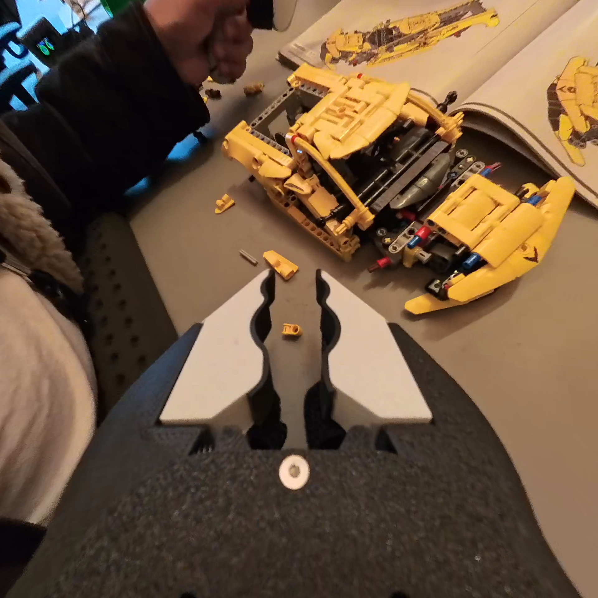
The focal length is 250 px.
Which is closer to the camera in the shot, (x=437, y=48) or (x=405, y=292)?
(x=405, y=292)

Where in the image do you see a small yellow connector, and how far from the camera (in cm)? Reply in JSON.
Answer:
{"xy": [291, 330], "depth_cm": 19.1}

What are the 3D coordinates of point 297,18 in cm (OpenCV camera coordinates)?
(-0.2, -39.5, 35.3)

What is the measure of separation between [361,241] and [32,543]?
26.5 centimetres

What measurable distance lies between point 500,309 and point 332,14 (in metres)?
0.417

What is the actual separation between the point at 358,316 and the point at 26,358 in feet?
0.720

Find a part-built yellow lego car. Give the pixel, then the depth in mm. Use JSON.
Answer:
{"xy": [372, 181], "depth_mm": 173}

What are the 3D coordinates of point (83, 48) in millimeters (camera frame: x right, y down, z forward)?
(-208, -242, 242)

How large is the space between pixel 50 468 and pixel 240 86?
44.0cm

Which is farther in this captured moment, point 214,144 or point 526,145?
point 214,144

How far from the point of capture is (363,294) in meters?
0.192

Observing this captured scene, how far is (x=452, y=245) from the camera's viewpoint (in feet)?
0.517

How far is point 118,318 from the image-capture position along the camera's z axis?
0.229 meters

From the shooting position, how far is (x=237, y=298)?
10.9 centimetres

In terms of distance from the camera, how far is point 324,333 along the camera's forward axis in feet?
0.371

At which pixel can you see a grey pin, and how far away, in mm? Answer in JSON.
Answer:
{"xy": [248, 257], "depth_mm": 232}

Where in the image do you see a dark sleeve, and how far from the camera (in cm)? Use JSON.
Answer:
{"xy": [134, 87], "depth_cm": 25.3}

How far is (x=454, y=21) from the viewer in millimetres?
232

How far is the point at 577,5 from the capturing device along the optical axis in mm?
189

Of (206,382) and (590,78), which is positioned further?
(590,78)

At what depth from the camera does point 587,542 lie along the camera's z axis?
0.118 meters
